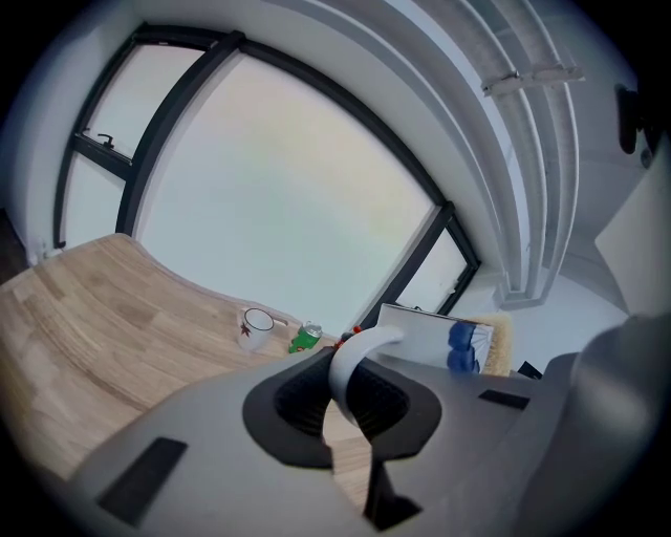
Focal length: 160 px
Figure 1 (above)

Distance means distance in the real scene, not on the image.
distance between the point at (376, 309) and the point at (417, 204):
78.2 cm.
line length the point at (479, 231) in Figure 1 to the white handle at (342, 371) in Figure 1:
144.8 cm.
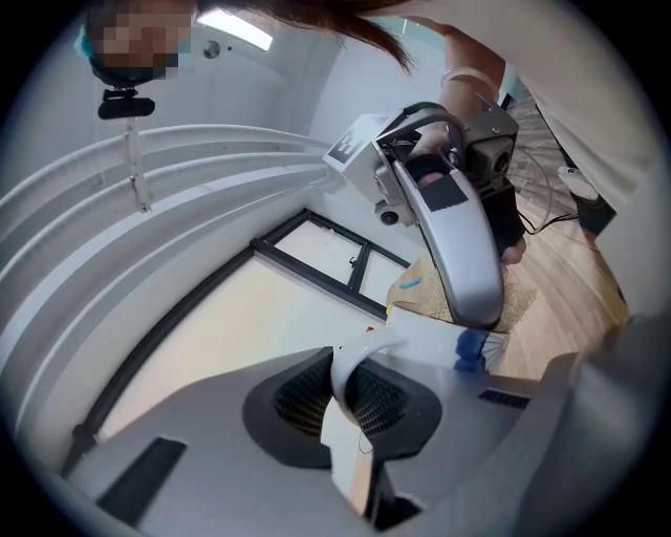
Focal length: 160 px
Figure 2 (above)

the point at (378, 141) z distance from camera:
8.8 cm.
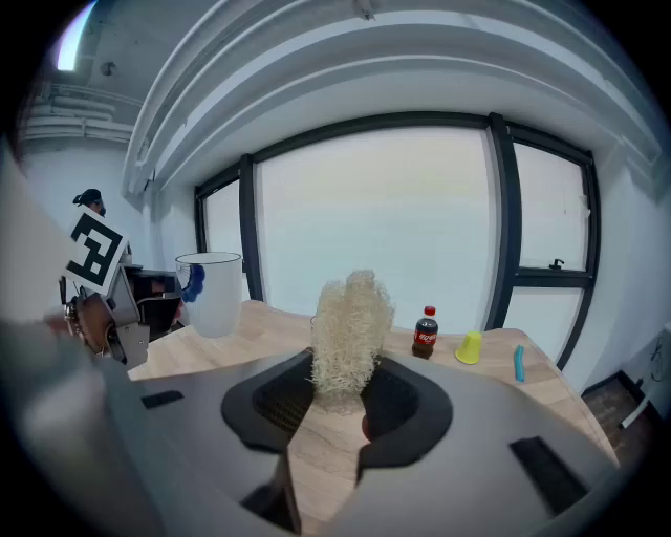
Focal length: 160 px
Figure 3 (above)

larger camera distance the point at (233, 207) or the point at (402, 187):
The point at (233, 207).
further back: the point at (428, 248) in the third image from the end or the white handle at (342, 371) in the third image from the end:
The point at (428, 248) in the third image from the end.
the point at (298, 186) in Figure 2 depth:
153.8 cm.
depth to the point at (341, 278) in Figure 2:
130.8 cm.
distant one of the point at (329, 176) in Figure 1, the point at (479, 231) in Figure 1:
The point at (479, 231) in Figure 1.
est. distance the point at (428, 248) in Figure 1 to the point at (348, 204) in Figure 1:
63.9 cm.
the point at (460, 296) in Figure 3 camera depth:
74.3 cm.
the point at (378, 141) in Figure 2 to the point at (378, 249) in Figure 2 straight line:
167.8 cm.
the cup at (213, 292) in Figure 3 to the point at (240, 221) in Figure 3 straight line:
118.2 cm.
